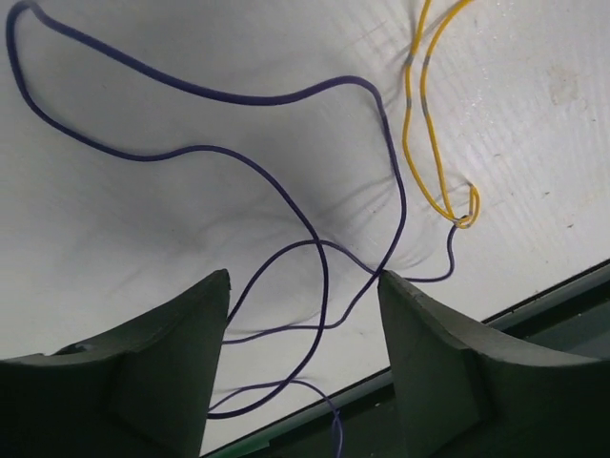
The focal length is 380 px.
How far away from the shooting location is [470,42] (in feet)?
0.378

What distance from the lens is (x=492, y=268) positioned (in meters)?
0.188

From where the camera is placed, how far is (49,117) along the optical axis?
114 mm

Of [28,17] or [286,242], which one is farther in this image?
[286,242]

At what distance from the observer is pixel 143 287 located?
0.165 metres

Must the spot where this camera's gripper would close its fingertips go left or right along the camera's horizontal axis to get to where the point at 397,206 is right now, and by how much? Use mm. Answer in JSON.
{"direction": "right", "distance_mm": 39}

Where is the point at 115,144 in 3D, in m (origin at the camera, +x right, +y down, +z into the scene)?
(-0.063, -0.030, 0.122)

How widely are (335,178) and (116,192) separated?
0.079 m

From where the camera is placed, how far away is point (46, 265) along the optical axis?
150 mm

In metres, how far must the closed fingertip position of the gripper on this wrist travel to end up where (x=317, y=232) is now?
0.021

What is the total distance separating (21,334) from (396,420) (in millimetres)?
245

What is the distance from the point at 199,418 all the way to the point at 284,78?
0.106 meters

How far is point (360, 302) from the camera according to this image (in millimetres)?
191

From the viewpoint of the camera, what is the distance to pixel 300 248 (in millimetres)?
162

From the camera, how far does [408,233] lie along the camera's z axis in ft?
0.538

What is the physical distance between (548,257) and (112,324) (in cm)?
21.8

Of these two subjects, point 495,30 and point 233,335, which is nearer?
point 495,30

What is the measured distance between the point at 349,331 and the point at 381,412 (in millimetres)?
103

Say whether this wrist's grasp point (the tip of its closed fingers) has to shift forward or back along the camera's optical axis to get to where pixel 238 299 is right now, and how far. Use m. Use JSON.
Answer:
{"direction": "forward", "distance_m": 0.028}

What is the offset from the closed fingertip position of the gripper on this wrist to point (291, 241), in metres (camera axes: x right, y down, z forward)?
(-0.005, -0.014, 0.009)

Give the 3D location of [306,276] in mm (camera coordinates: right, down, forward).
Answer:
(-1, 19, 173)

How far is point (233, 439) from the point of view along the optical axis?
279mm

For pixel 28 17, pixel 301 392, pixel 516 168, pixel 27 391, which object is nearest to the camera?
pixel 27 391

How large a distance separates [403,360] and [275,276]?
0.243 feet

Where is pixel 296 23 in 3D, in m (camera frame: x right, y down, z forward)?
(-0.003, -0.060, 0.106)

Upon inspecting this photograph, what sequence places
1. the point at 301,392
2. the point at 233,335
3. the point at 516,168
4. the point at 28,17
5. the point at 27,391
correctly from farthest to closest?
the point at 301,392
the point at 233,335
the point at 516,168
the point at 28,17
the point at 27,391

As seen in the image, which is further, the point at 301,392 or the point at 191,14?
the point at 301,392
